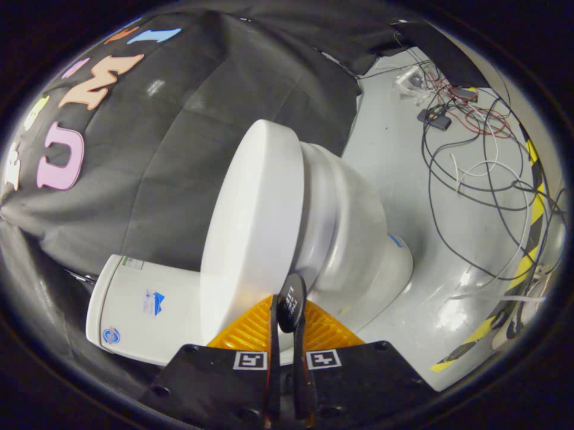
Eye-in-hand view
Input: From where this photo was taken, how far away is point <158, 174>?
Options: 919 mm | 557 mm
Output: 557 mm
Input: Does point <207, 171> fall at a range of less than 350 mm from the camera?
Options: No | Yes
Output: No
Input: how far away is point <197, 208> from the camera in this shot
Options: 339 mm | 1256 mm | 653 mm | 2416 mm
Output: 653 mm
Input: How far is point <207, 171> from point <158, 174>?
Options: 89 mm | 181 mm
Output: 181 mm
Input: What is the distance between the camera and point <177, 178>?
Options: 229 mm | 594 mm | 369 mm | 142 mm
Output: 594 mm
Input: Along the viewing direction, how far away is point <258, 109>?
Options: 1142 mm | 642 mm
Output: 642 mm
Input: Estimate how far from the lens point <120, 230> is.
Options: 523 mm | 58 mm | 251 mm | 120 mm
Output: 523 mm
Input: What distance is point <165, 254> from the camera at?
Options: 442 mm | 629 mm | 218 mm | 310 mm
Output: 629 mm
